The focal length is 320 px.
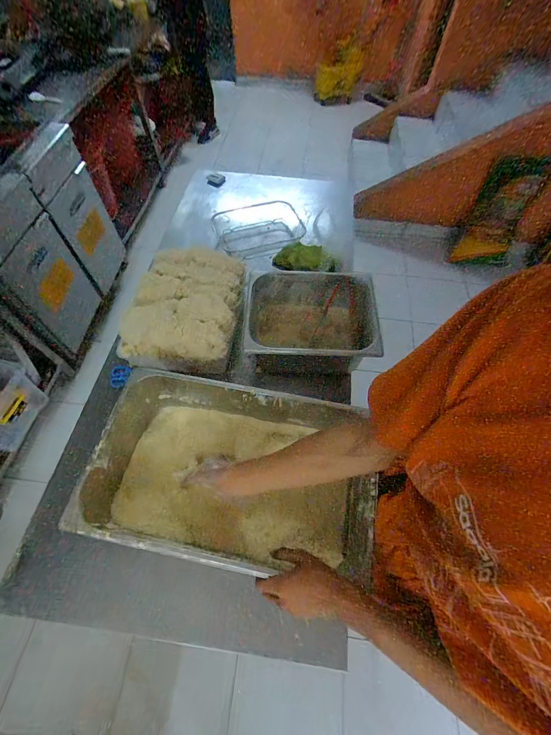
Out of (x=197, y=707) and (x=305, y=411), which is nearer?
(x=305, y=411)

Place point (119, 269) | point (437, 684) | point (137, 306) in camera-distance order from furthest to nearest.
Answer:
point (119, 269)
point (137, 306)
point (437, 684)

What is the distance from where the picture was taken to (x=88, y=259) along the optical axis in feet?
6.283

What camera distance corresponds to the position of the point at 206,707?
4.154 ft

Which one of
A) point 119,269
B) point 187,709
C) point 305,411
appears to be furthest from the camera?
point 119,269

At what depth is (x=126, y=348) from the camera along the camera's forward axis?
799 millimetres

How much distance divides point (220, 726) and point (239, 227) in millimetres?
1907

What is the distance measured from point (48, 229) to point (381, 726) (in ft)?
8.827

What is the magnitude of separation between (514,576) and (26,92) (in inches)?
94.79

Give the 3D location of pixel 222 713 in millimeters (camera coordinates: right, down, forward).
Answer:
(-209, 1366, 1265)

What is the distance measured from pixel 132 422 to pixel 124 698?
1.284 m

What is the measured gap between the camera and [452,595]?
13.44 inches

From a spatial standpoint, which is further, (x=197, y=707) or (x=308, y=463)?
(x=197, y=707)

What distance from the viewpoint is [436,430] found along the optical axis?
0.344 meters

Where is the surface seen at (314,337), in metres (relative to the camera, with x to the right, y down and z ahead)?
(0.121, -0.092, 0.993)

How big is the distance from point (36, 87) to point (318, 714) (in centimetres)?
308.0

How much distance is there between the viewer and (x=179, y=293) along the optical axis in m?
0.825

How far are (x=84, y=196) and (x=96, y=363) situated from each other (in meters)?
0.918

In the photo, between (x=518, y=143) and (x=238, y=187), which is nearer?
(x=518, y=143)

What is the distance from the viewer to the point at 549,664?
242 millimetres

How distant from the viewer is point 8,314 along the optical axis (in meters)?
1.486

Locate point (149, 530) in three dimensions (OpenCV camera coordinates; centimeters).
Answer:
(-25.2, 32.6, 64.0)

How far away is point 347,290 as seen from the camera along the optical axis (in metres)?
0.927
